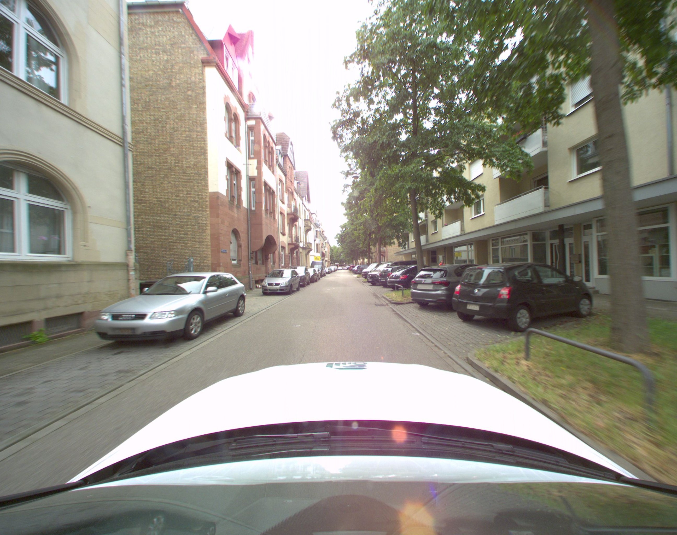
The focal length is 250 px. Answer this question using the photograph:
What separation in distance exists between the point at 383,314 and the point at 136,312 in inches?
244

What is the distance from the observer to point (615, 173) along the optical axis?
3.36 metres

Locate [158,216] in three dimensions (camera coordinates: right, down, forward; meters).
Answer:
(-9.77, -2.58, 13.40)

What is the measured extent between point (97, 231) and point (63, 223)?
0.66 meters

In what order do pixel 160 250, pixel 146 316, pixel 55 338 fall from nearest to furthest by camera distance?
1. pixel 146 316
2. pixel 55 338
3. pixel 160 250

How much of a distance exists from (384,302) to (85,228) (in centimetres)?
959

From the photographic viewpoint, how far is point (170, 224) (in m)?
13.4

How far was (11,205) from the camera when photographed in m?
5.42

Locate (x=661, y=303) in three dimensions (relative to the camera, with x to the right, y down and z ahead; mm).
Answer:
(9075, 1061, 7219)

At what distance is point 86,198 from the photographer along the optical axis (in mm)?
6450

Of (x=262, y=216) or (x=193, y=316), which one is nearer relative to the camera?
(x=193, y=316)

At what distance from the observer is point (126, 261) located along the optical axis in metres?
7.60

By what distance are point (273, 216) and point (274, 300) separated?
11071 millimetres

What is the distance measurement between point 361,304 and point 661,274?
9.79 metres

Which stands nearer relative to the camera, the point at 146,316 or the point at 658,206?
the point at 146,316

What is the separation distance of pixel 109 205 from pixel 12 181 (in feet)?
5.73

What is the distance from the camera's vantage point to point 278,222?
25628mm

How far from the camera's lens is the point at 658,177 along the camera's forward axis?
7753 millimetres

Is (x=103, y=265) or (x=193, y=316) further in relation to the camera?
(x=103, y=265)

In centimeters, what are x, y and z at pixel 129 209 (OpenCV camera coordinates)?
(-650, -170, 772)

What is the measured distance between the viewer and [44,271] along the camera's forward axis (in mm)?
5443

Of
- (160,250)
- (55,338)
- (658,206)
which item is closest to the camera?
(55,338)

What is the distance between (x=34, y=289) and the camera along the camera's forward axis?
207 inches
